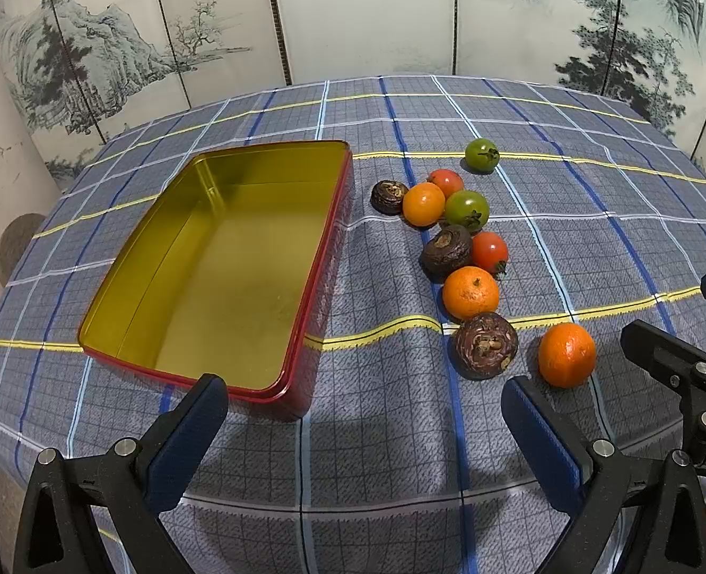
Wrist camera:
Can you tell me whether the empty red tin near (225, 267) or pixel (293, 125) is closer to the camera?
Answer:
empty red tin near (225, 267)
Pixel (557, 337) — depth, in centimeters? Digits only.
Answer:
16.7
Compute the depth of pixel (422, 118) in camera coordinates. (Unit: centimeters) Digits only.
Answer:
40.7
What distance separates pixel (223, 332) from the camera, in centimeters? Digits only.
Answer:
22.7
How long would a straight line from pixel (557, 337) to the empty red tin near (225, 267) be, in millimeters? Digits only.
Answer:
258
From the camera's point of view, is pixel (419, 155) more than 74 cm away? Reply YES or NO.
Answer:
NO
